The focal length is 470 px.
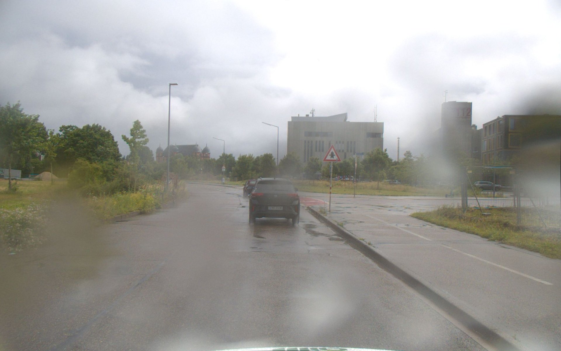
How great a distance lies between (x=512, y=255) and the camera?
362 inches

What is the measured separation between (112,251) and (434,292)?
6607 millimetres

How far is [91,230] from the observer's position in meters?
14.5

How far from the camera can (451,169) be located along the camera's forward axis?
57.7 meters

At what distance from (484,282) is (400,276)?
1482 mm

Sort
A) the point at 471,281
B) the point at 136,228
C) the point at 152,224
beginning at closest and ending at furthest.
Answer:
the point at 471,281
the point at 136,228
the point at 152,224

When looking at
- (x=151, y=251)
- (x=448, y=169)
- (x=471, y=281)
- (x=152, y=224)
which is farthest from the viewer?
(x=448, y=169)

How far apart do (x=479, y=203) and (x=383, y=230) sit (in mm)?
9464

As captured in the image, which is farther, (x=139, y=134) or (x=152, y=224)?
(x=139, y=134)

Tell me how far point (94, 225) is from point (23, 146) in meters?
16.7

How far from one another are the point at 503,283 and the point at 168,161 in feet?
102

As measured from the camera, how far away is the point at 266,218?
15.7 metres

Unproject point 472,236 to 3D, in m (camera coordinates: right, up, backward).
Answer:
(4.89, -1.58, -12.32)

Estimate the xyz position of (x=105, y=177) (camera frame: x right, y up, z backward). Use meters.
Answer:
(-11.84, -0.28, -31.14)

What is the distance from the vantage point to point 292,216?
1558 centimetres

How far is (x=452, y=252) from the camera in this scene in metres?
9.41

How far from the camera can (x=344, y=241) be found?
12466 millimetres

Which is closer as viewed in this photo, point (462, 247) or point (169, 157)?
point (462, 247)

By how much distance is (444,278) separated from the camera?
7.02 meters

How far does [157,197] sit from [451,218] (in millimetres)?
15039

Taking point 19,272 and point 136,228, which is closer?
point 19,272

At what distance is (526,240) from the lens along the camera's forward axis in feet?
35.5

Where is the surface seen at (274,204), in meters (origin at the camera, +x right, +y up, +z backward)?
(-0.34, -0.99, -15.48)
